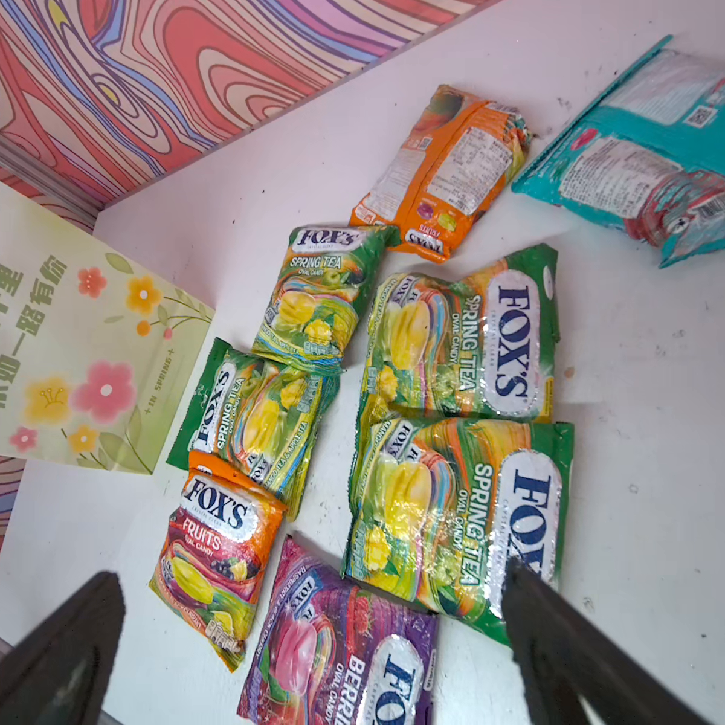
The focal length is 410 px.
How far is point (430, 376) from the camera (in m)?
0.309
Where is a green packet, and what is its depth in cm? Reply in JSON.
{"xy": [464, 481], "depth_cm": 27.3}
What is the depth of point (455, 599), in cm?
26.4
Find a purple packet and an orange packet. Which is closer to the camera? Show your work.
Purple packet: at (343, 660), depth ≈ 28.1 cm
Orange packet: at (460, 157), depth ≈ 34.6 cm
Compare the depths: 28.1 < 34.6
Closer: purple packet
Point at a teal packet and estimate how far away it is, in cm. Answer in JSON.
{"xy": [705, 147], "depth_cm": 25.6}
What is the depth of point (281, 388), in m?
0.395
